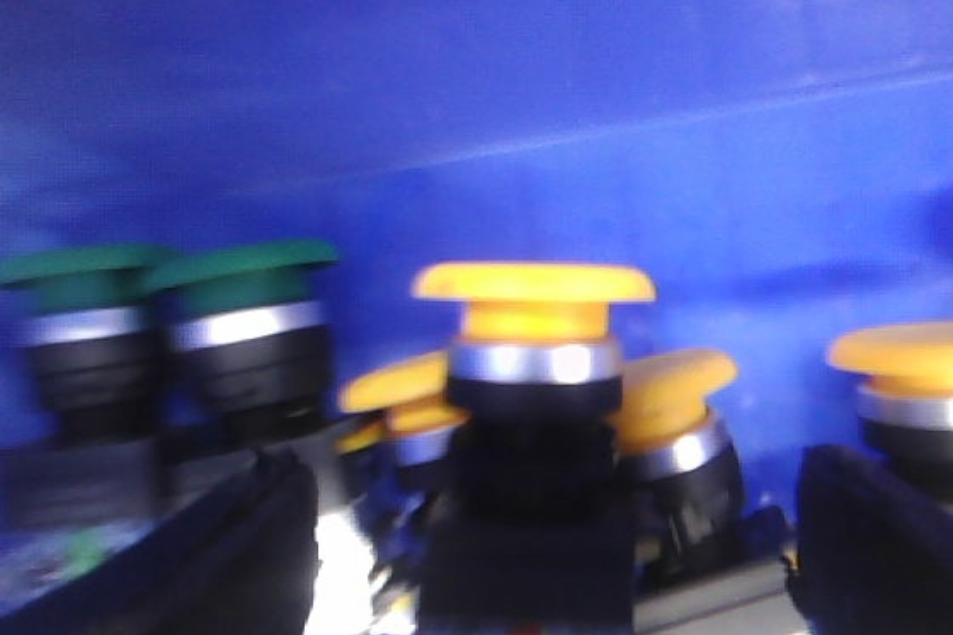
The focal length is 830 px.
[request] If this photo were cut into a left photo and a right photo, which one, right or left, would the green-capped button @ (256, 274) mostly be missing from?
[reply] right
[request] Which direction, left or right in the image, do you nudge the green-capped button @ (256, 274) to move it nearer the yellow button @ (667, 385)?
[reply] right
[request] Pulling the yellow button @ (667, 385) to centre it in the picture: is the leading edge its left or right side?
[reply] left
